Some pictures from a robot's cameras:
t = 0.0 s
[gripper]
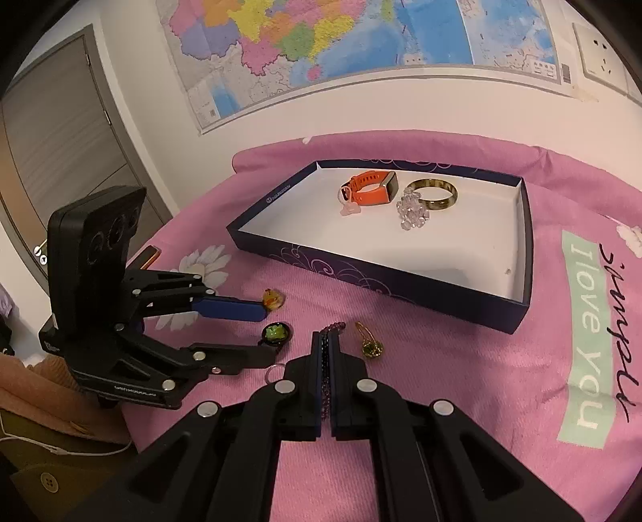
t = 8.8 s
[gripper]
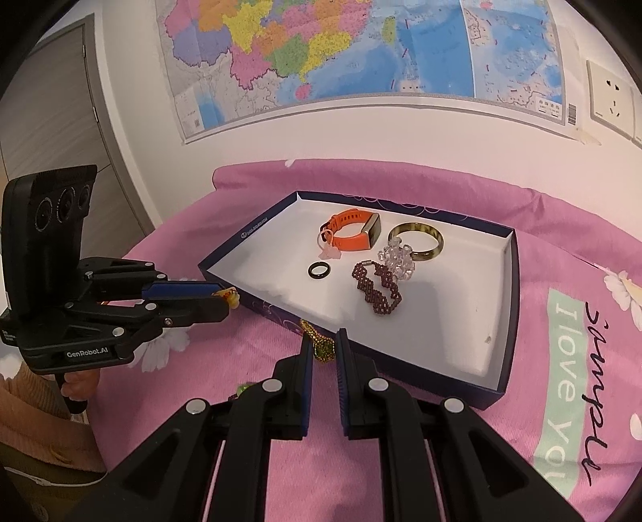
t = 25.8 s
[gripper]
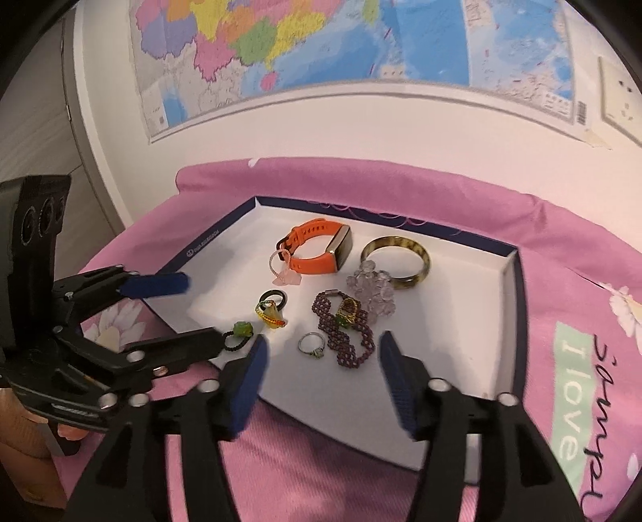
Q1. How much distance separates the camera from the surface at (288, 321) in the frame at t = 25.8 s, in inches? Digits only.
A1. 7

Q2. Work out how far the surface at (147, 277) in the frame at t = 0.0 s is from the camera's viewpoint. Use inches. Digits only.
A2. 6

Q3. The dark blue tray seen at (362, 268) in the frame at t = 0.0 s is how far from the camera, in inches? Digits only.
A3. 6

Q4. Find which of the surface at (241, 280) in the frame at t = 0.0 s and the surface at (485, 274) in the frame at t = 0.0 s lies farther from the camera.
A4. surface at (241, 280) in the frame at t = 0.0 s

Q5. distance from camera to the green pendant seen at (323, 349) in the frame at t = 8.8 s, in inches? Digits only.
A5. 5

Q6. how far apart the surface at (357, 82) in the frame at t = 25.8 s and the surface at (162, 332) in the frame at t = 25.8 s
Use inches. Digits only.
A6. 13

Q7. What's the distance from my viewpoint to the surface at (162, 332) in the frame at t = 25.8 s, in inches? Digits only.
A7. 7

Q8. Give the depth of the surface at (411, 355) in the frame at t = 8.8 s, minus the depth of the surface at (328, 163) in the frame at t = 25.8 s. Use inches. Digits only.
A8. -6

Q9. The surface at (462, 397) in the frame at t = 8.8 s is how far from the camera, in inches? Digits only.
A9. 5

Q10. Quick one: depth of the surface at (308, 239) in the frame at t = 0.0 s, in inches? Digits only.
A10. 9

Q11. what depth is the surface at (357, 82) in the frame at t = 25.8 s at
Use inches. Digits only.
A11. 9

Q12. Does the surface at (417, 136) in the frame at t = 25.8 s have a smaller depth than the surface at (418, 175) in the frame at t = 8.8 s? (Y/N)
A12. Y

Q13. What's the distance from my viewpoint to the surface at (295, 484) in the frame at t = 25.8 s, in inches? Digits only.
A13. 4

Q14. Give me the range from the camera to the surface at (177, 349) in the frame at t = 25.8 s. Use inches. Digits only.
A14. 4

